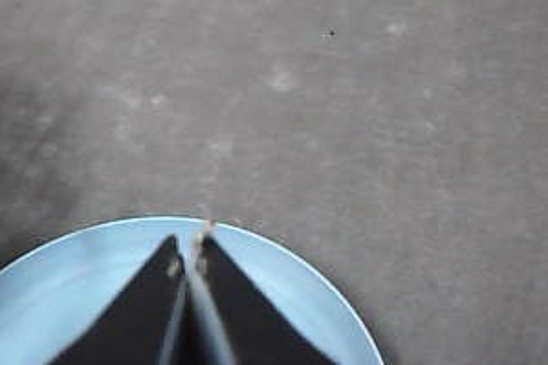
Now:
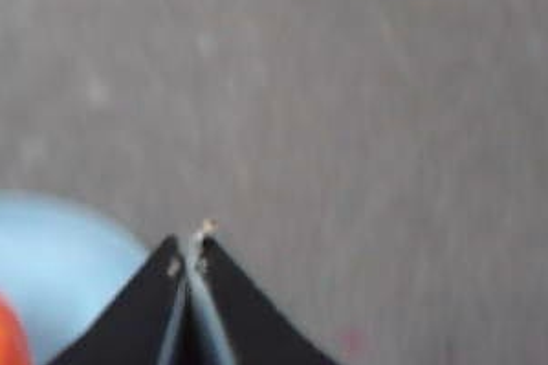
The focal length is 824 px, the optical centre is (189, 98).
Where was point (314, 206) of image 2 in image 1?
[520, 250]
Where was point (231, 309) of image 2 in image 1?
on the gripper
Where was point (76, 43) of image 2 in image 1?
[256, 16]
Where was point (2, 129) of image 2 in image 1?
[188, 118]
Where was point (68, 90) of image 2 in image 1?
[252, 76]
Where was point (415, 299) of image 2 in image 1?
out of view
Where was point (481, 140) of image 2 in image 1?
out of view
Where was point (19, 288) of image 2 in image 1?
hidden
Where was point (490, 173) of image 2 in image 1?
out of view
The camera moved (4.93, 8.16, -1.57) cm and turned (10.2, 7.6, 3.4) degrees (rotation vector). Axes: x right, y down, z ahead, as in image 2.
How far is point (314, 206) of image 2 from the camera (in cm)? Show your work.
Same point in image 1: (520, 250)
Lens distortion: small
Without the rotation = (520, 250) rotated by (-10.2, -7.6, -3.4) degrees = (424, 381)
Disparity in y = 381 − 206 = 175 px
Pixels from centre = 381 − 98 = 283 px
Depth = (focal length × move down − pixels from centre × move ahead) / disparity = (824 × 8.16 − 283 × (-1.57)) / 175 = (6723.84 − (-444.31)) / 175 = 7168.15 / 175 = 41.0 cm
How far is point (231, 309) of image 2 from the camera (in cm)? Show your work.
Same point in image 1: it moves with the camera, so can't triangulate
Estimated depth ≈ 10.2 cm
